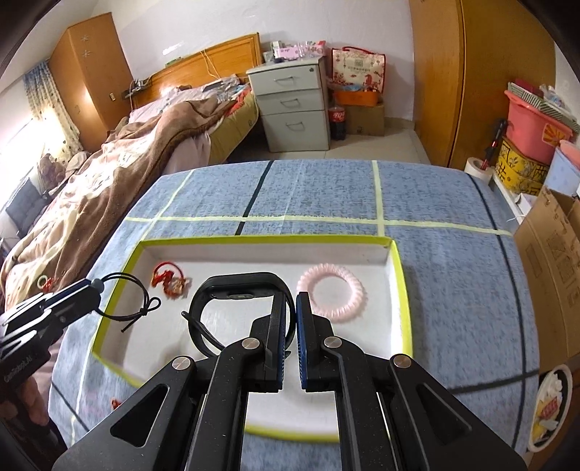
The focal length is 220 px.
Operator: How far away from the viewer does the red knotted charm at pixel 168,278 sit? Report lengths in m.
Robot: 0.207 m
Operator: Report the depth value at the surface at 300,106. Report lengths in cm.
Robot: 107.1 cm
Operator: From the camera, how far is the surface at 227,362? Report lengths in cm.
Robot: 6.5 cm
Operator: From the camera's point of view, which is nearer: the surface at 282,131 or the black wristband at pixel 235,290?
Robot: The black wristband at pixel 235,290
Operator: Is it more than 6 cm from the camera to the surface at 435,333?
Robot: Yes
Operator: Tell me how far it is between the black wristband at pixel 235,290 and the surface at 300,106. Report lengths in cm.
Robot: 123.3 cm
